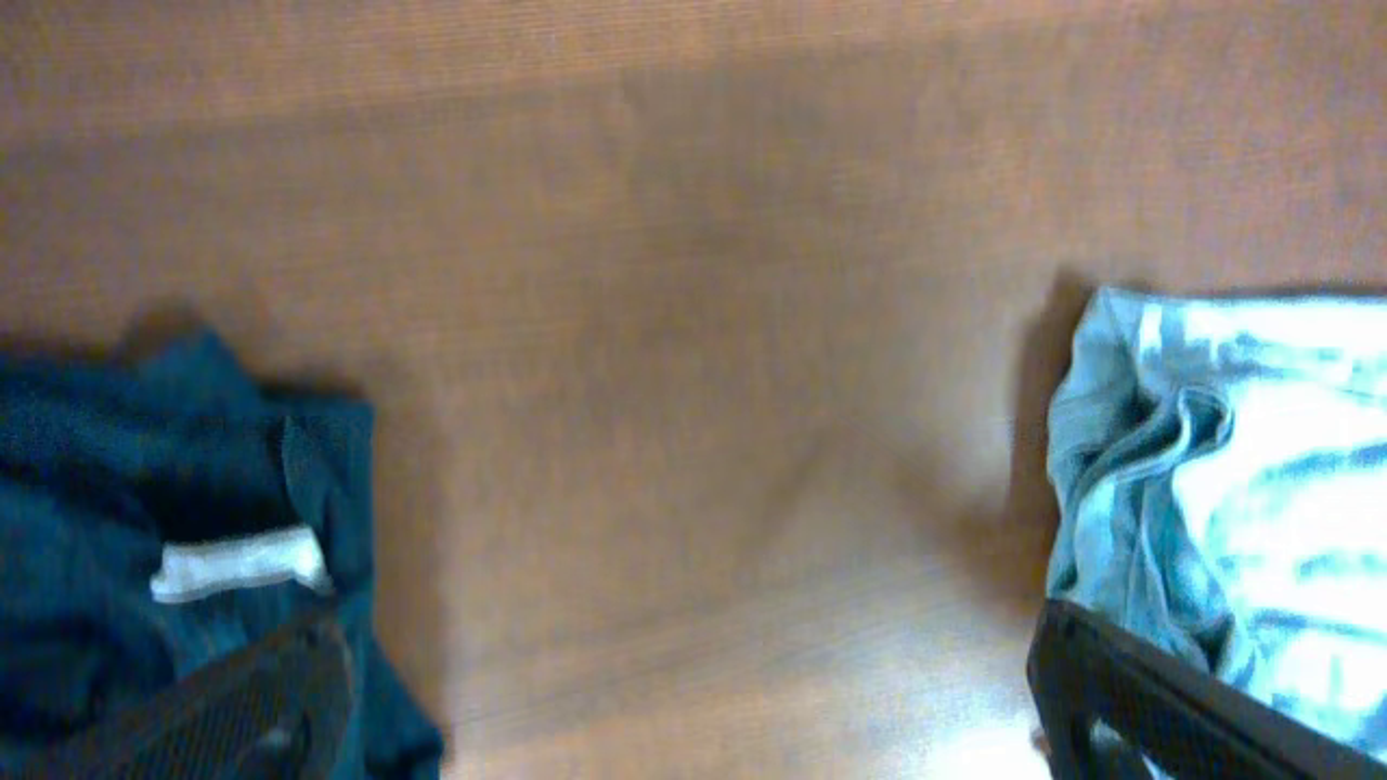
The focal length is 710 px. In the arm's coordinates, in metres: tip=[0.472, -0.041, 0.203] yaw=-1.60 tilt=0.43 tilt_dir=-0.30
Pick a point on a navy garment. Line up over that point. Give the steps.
Navy garment: pixel (157, 456)
Going straight down, the gripper lands at: (634, 448)
Offset right in the image ≈ -0.179 m
Offset up in the image ≈ 0.001 m
Image right, in the arm's axes = (cos(yaw), sin(yaw)) = (cos(-1.60), sin(-1.60)) = (-0.029, -1.000)
Image up, in the arm's axes = (-sin(yaw), cos(yaw)) = (1.000, -0.029)
Move = offset right × image right + offset up × image up = -0.179 × (-0.029, -1.000) + 0.001 × (1.000, -0.029) = (0.006, 0.179) m
Target = tip + move = (0.472, -0.041) + (0.006, 0.179) = (0.478, 0.138) m
Distance to move = √(0.006² + 0.179²) = 0.179 m
Lined up before the move (within 0.02 m)? 0.179 ≥ 0.02, so no
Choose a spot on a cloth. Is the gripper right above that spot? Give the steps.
Cloth: pixel (1221, 404)
Going straight down, the gripper lands at: (634, 448)
Offset right in the image ≈ 0.234 m
Offset up in the image ≈ 0.023 m
Image right, in the arm's axes = (cos(yaw), sin(yaw)) = (cos(-1.60), sin(-1.60)) = (-0.029, -1.000)
Image up, in the arm's axes = (-sin(yaw), cos(yaw)) = (1.000, -0.029)
Move = offset right × image right + offset up × image up = 0.234 × (-0.029, -1.000) + 0.023 × (1.000, -0.029) = (0.016, -0.235) m
Target = tip + move = (0.472, -0.041) + (0.016, -0.235) = (0.488, -0.276) m
Distance to move = √(0.016² + (-0.235)²) = 0.236 m
Lined up (within 0.02 m)? 0.236 ≥ 0.02, so no
